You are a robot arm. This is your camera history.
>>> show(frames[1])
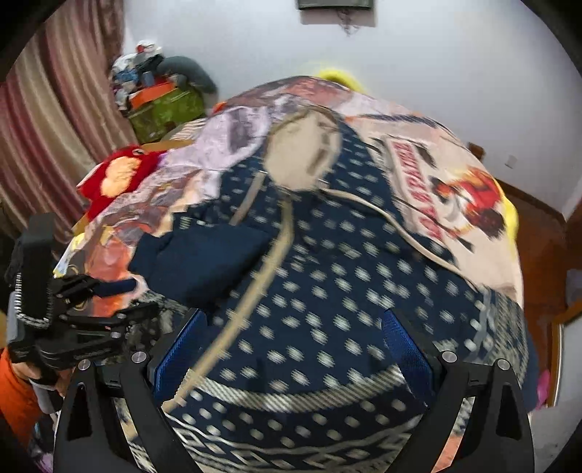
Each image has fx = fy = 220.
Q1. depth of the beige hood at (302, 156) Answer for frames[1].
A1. 11.7in

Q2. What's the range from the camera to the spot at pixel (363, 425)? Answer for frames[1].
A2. 5.3in

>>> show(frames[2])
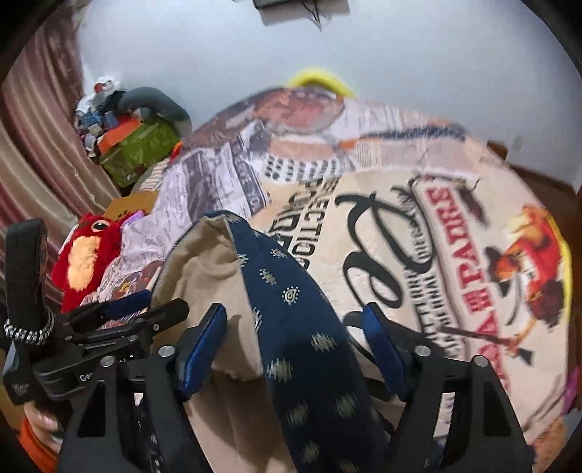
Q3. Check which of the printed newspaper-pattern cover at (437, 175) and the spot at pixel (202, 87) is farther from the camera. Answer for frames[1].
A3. The spot at pixel (202, 87)

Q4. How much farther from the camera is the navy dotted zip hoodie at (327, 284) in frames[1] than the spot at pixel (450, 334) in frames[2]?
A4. 3.7in

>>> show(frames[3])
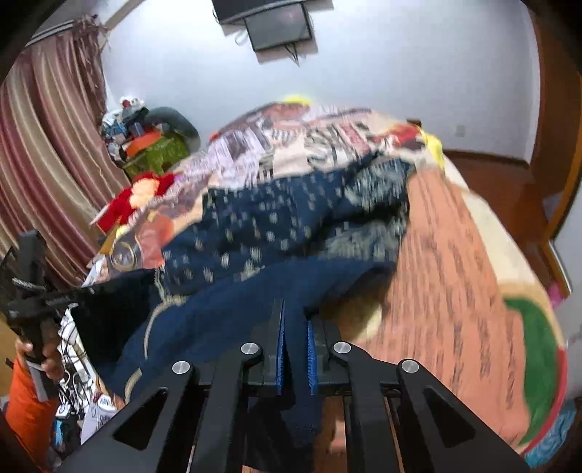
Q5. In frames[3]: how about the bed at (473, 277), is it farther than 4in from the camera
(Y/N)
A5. Y

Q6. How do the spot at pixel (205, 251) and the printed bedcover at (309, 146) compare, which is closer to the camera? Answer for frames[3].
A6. The spot at pixel (205, 251)

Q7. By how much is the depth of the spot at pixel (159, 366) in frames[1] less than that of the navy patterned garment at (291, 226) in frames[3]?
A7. 7.8in

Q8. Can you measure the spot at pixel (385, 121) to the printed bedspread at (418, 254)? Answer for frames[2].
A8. 11.3in

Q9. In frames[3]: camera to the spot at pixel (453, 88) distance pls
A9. 38.9in

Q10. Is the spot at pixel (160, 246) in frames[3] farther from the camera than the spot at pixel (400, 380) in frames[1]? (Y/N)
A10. Y

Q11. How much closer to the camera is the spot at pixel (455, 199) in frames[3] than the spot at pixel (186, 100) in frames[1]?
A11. 37.4in

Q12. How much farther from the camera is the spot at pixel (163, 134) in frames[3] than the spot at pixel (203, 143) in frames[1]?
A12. 35.4in

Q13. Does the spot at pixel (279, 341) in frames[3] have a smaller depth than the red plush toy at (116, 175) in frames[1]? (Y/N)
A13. Y

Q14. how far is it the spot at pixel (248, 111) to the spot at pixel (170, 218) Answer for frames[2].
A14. 11.3in

